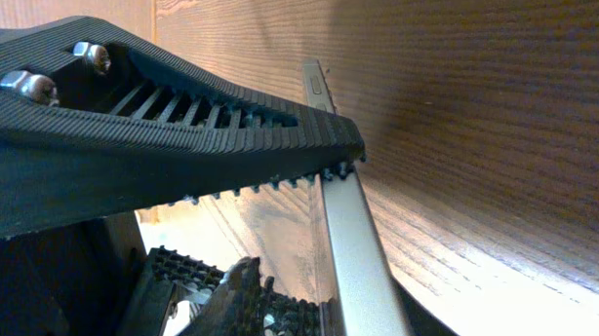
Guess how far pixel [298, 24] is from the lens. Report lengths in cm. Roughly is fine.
22cm
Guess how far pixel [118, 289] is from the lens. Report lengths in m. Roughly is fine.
0.12m
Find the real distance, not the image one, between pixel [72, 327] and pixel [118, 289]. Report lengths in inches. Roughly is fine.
1in
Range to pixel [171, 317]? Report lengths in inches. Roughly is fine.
5in
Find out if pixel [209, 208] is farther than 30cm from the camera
yes
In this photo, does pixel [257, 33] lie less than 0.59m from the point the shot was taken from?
yes
